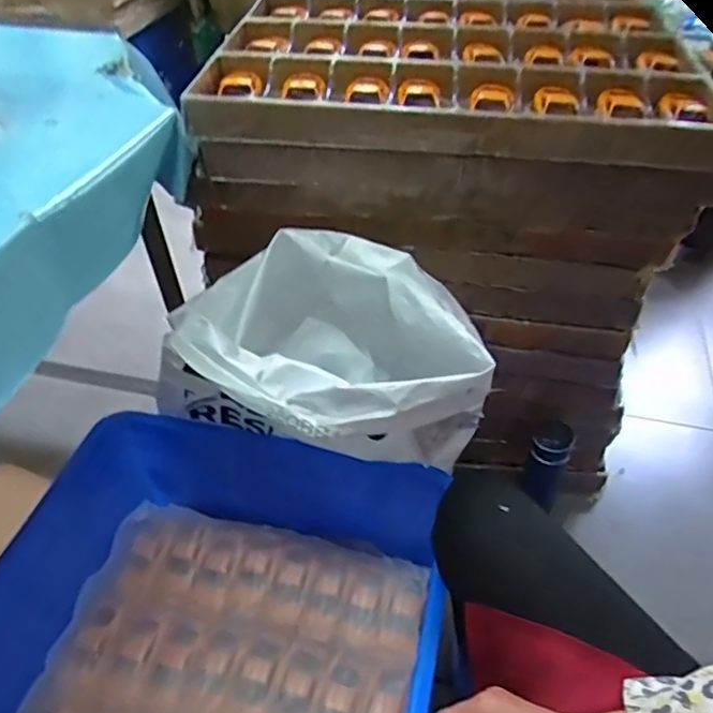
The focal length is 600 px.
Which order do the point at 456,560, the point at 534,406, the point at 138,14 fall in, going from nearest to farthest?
the point at 456,560 < the point at 534,406 < the point at 138,14

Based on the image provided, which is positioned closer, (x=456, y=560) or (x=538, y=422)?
(x=456, y=560)

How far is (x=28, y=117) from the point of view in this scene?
64.5cm

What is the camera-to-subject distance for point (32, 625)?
78.6cm

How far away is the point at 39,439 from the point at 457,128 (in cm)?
98.1

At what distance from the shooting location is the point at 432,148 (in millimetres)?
713

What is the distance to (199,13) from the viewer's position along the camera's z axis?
2208 mm

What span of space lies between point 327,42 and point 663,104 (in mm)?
474

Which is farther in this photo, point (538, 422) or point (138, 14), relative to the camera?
point (138, 14)

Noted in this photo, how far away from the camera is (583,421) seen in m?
1.01

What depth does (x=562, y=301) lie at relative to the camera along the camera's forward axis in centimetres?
84.9

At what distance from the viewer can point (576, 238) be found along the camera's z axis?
2.616ft

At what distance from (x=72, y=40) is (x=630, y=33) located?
2.543 feet

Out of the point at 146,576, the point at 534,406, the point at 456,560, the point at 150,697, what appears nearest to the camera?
the point at 456,560

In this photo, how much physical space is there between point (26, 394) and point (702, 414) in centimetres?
164.6

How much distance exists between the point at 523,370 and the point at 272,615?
523 mm

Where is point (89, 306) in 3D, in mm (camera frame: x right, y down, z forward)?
(-712, -134, 1637)

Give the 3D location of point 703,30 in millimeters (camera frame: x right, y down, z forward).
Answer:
(883, -828, 1524)

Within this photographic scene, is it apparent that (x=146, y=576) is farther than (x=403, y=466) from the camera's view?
Yes

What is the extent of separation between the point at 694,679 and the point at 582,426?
63.0cm

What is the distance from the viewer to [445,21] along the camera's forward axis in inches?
37.31

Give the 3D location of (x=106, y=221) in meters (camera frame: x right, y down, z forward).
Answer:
(-0.249, -0.135, 0.613)

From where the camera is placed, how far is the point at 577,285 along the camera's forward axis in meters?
0.83
